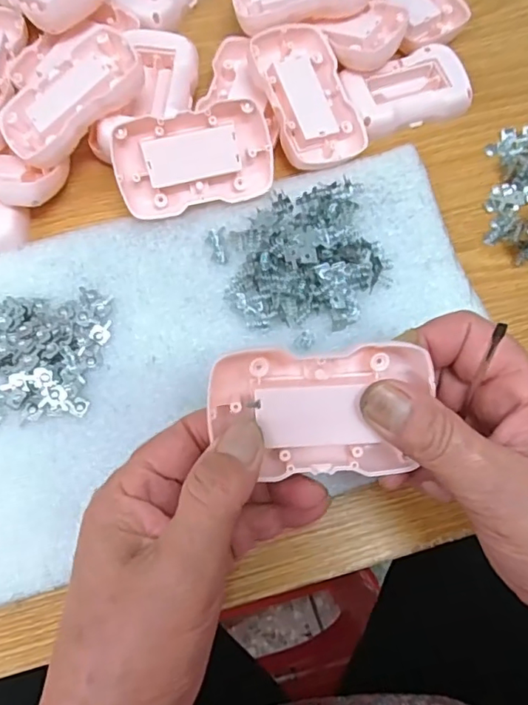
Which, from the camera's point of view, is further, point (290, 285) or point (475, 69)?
point (475, 69)

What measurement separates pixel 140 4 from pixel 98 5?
0.093 feet

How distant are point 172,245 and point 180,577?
7.76 inches

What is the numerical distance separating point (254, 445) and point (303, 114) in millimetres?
221

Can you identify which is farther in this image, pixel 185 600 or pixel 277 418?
pixel 277 418

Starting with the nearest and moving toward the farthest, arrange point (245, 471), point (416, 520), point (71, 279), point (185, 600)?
point (185, 600), point (245, 471), point (416, 520), point (71, 279)

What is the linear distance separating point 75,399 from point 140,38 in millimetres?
220

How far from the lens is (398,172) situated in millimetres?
335

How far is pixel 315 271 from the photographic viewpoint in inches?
11.60

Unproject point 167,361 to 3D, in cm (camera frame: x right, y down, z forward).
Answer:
(-5.3, 0.5, 29.4)

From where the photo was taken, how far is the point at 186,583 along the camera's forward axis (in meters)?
0.178

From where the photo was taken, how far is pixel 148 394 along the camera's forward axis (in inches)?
11.31

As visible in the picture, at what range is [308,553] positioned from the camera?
27.0cm

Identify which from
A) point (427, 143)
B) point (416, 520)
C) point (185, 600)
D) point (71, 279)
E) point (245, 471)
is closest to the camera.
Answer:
point (185, 600)

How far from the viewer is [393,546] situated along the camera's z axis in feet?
0.898

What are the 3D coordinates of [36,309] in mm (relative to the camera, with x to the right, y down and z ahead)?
(-127, -24, 299)

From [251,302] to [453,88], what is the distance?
201 millimetres

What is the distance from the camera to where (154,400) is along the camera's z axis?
28.6 centimetres

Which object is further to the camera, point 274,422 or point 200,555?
point 274,422

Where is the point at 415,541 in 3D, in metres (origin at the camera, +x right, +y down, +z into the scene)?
(0.078, 0.097, 0.275)

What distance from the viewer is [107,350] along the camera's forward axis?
29.3cm

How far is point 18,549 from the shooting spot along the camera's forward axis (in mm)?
261

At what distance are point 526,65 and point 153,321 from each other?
324 millimetres
